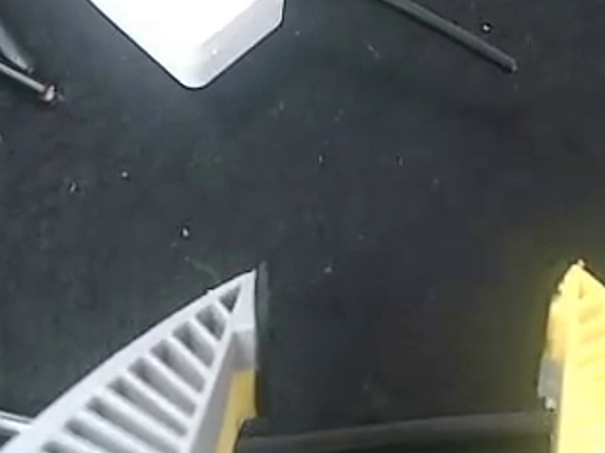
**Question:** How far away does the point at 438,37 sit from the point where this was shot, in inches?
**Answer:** 8.1

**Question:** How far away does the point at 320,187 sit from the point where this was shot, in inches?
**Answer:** 7.5

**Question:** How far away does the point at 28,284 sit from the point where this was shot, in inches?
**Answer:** 6.9

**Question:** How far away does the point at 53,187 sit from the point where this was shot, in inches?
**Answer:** 7.2

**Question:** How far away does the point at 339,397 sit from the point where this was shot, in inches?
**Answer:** 6.9

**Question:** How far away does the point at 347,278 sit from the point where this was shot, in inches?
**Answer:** 7.2

